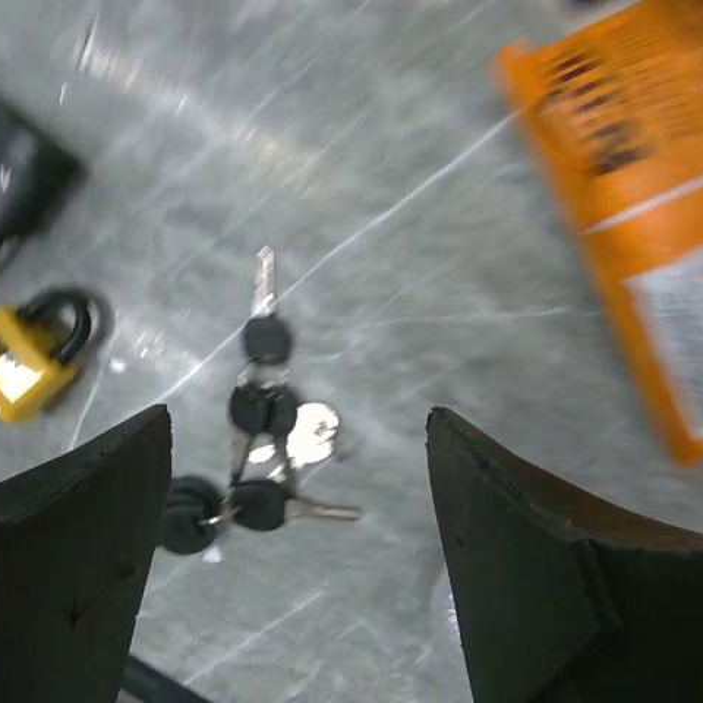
**Question:** How far forward must the end effector still travel before its fingertips draw level with the key at (267, 336) in cm? Round it. Don't use digits.
**Answer:** Ten centimetres

**Question:** How far forward of the tool tip is the yellow padlock, along the tool axis in cm? Round it. Don't use digits.
**Answer:** Eight centimetres

**Question:** Still short of the crinkled orange snack bag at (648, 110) after the jaws advance 20 centimetres straight ahead? Write 1 for yes and 0 for no.
**Answer:** 0

**Question:** To center the gripper on the yellow padlock, go left or right?
**Answer:** Left

